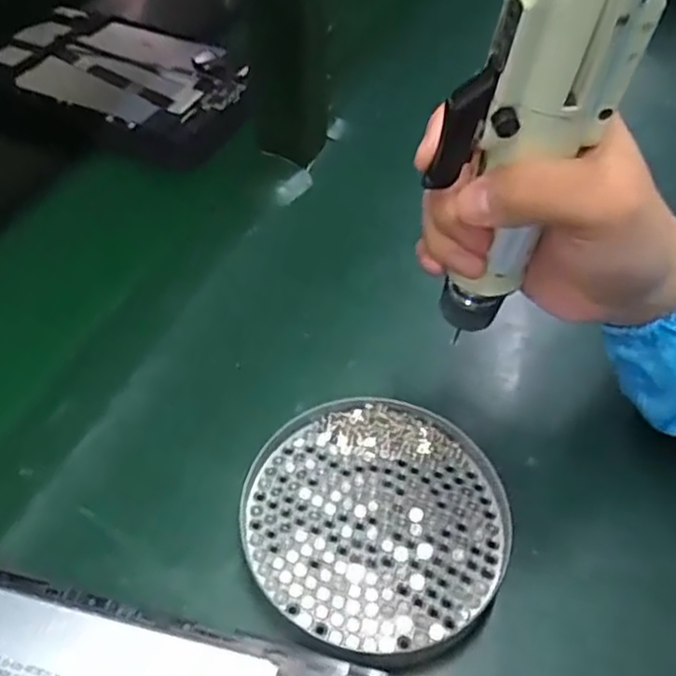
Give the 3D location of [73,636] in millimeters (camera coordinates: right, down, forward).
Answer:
(-99, 111, 253)

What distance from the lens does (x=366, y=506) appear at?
0.306m

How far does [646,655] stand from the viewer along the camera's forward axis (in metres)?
0.290

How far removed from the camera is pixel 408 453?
32.3 centimetres

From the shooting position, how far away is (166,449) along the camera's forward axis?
0.339 meters

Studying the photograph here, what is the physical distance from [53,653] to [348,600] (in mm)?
113

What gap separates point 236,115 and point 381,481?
318 mm

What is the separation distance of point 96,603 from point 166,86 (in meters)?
0.403

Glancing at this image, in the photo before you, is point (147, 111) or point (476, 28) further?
point (476, 28)

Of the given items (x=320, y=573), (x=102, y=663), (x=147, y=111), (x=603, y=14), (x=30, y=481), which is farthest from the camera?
(x=147, y=111)

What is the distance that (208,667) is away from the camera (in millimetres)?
250

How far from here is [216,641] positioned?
0.254 meters

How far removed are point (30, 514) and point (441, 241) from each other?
8.64 inches

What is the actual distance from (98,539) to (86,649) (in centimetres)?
5.9

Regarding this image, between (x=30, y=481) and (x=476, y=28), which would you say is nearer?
(x=30, y=481)

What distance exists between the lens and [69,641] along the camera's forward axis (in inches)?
9.92

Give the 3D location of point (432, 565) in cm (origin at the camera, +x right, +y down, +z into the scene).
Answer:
(3.9, 9.5, 29.0)

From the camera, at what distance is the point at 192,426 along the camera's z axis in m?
0.348

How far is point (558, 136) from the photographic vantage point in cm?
22.0

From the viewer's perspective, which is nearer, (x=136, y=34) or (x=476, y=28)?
(x=136, y=34)

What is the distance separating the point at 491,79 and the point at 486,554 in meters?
0.192

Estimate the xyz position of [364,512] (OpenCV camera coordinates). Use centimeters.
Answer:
(1.1, 7.7, 30.5)

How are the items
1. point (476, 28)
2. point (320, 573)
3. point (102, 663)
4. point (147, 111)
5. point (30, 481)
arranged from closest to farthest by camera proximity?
point (102, 663) → point (320, 573) → point (30, 481) → point (147, 111) → point (476, 28)
